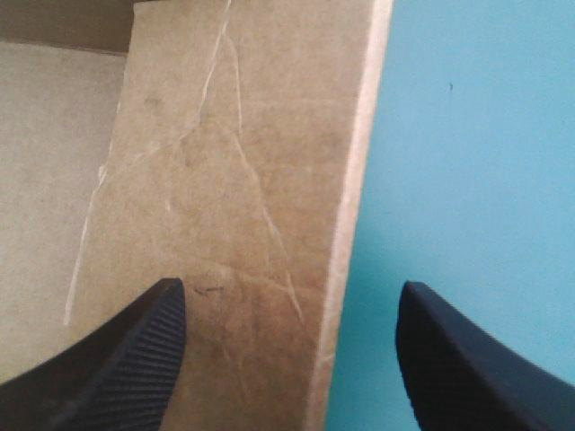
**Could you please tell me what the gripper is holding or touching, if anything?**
Nothing clearly held between the fingers

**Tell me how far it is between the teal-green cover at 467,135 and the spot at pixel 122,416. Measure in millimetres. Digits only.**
184

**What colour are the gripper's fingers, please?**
The gripper's fingers are black.

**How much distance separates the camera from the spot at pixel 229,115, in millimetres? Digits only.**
125

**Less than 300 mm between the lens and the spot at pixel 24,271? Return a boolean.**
True

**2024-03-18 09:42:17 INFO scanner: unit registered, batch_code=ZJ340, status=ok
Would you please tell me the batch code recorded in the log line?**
ZJ340

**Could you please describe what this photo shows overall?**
A brown, cardboard-like surface with creases and a rounded edge fills much of the left and centre of this close-up view. A plain blue surface lies to the right of it. Two dark, blurry gripper fingers reach in from the bottom corners.

